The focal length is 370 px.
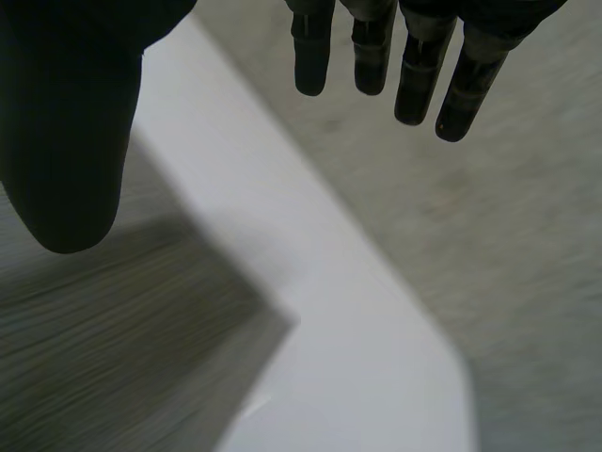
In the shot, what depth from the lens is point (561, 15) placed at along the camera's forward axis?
45.9 cm

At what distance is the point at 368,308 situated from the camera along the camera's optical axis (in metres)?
0.455

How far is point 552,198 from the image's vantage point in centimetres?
50.8

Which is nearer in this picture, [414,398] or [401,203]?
[414,398]

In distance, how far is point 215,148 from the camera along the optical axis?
1.392ft

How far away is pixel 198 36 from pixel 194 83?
0.174m

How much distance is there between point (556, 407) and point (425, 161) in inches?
17.02

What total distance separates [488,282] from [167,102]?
514mm

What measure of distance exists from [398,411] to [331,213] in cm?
28.7

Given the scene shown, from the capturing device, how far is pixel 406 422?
1.184 feet

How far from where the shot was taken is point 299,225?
18.25 inches

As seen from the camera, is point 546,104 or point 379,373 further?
point 546,104

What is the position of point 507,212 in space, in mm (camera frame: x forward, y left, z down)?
(532, -303, -15)

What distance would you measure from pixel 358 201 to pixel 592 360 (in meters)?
0.411

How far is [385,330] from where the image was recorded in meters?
0.447

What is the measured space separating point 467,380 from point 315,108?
487mm

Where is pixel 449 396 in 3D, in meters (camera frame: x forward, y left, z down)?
(0.477, -0.196, 0.226)

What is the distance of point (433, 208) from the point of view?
1.861 feet

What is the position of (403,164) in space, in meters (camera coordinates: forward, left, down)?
(0.568, -0.161, -0.090)

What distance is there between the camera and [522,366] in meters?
0.573

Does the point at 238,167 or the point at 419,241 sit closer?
the point at 238,167
